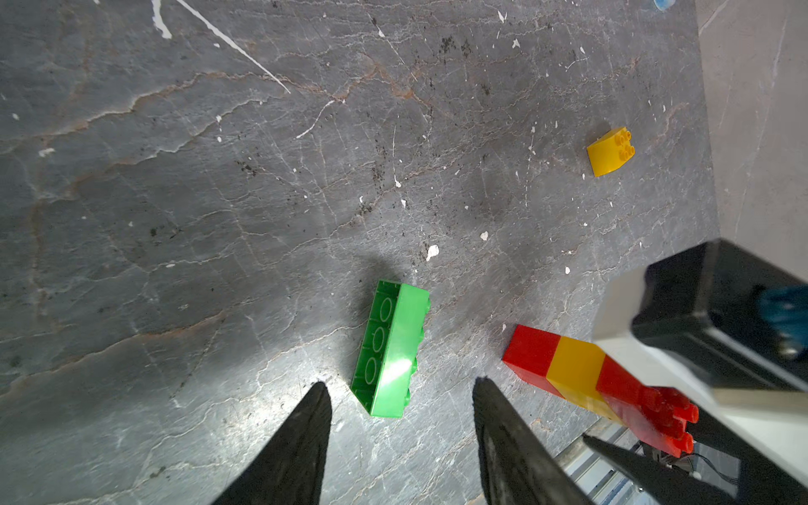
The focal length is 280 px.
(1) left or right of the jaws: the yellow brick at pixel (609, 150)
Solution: right
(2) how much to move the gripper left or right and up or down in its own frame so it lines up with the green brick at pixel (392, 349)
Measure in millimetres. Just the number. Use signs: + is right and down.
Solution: -5, 24
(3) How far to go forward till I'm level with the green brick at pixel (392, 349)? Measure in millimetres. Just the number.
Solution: 44
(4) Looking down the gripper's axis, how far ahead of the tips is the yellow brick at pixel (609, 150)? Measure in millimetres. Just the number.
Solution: 235
